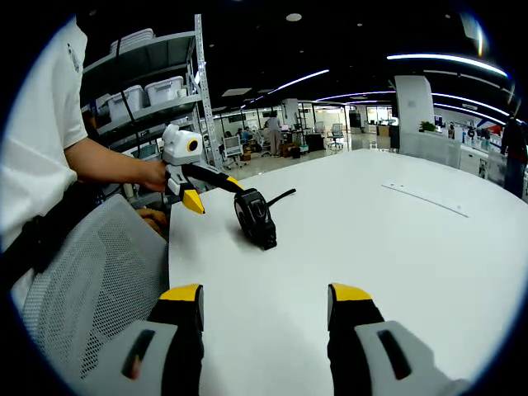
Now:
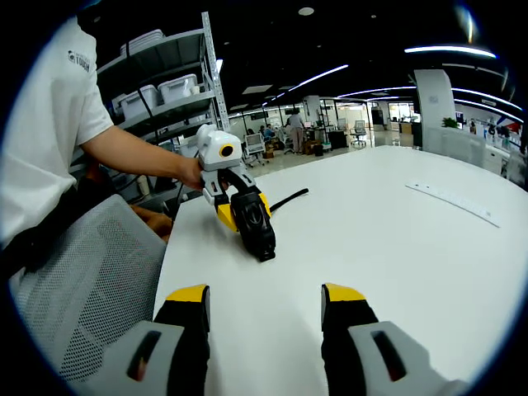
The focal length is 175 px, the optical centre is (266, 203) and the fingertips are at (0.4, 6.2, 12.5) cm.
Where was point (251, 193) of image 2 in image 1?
[253, 192]
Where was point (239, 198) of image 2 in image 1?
[245, 196]
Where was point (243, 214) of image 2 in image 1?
[249, 208]
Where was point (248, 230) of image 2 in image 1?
[254, 223]
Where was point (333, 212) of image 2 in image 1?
[320, 209]
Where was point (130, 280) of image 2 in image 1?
[137, 280]
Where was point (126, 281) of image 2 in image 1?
[133, 282]
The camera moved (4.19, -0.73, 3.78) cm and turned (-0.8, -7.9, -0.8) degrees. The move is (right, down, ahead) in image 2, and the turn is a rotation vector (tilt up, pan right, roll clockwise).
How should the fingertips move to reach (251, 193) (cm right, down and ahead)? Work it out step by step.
Match in image 1: (253, 192)
Lens distortion: small
Without the rotation = (253, 192) rotated by (0.8, 7.9, 0.8) degrees = (277, 190)
Shift in x = 277 - 251 = 26 px
Pixels from centre = 277 - 266 = 11 px
Depth = (focal length * move right - pixels from centre * move ahead) / shift = (175 * 4.19 - 11 * 3.78) / 26 = (733.25 - 41.58) / 26 = 691.67 / 26 = 26.6 cm
Right of the camera = (x - centre x) * depth / focal length = (251 - 266) * 26.6 / 175 = -2.3 cm
Down from the camera = (y - centre y) * depth / focal length = (193 - 203) * 26.6 / 175 = -1.5 cm
Offset = (right, down, depth) - fingertips = (-2.3, -1.5, 26.6) - (0.4, 6.2, 12.5) = (-2.7, -7.7, 14.1) cm
If I closed now, would that point be between the fingertips? no
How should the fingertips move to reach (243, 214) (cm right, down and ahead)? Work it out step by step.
Match in image 1: (249, 208)
Lens distortion: small
Without the rotation = (249, 208) rotated by (0.8, 7.9, 0.8) degrees = (273, 205)
Shift in x = 273 - 243 = 30 px
Pixels from centre = 273 - 266 = 7 px
Depth = (focal length * move right - pixels from centre * move ahead) / shift = (175 * 4.19 - 7 * 3.78) / 30 = (733.25 - 26.46) / 30 = 706.79 / 30 = 23.6 cm
Right of the camera = (x - centre x) * depth / focal length = (243 - 266) * 23.6 / 175 = -3.1 cm
Down from the camera = (y - centre y) * depth / focal length = (214 - 203) * 23.6 / 175 = 1.5 cm
Offset = (right, down, depth) - fingertips = (-3.1, 1.5, 23.6) - (0.4, 6.2, 12.5) = (-3.5, -4.7, 11.1) cm
If I closed now, would that point be between the fingertips? no
